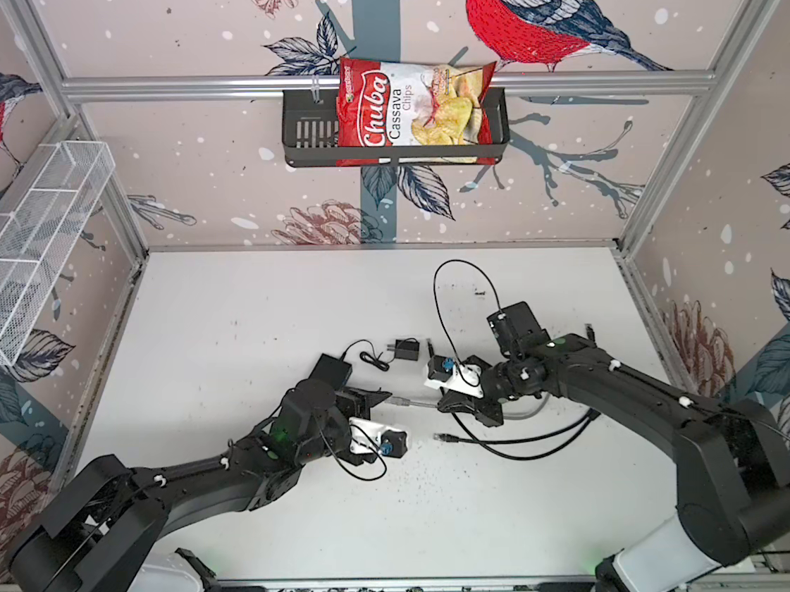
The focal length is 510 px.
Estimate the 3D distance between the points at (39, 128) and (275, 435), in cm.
74.0
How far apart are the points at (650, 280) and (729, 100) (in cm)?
42.0
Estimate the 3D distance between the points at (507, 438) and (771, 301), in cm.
48.3
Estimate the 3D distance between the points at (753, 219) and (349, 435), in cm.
71.0
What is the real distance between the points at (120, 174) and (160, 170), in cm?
8.6
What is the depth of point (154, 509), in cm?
45.0
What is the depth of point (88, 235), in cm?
108.6
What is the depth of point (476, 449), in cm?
91.6
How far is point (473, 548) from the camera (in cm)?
81.1
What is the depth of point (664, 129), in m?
1.067
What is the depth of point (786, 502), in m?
0.461
